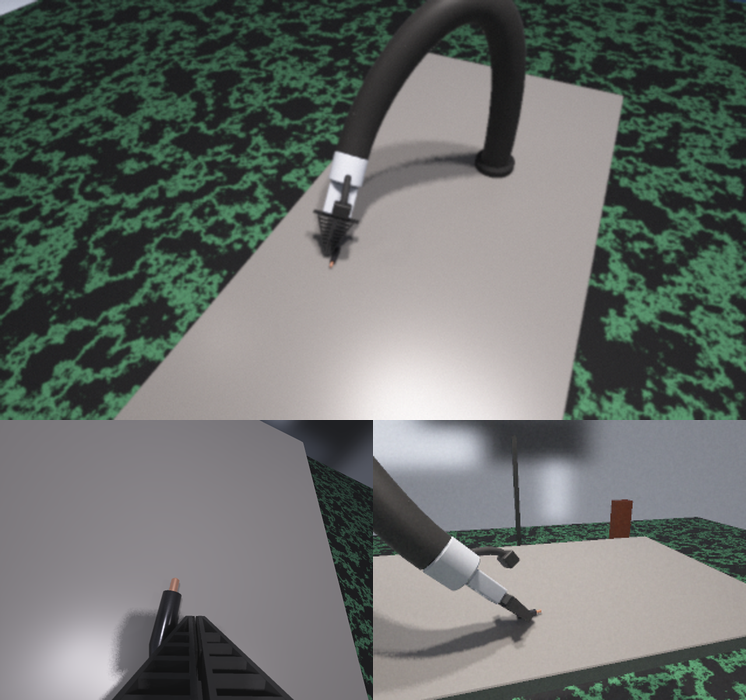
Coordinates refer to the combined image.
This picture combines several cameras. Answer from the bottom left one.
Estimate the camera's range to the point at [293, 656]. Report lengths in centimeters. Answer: 10.8 cm
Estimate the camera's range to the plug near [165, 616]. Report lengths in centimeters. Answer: 8.7 cm
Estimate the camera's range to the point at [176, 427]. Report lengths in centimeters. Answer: 24.2 cm
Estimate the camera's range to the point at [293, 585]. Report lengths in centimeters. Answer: 14.0 cm
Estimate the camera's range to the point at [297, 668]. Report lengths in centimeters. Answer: 10.4 cm
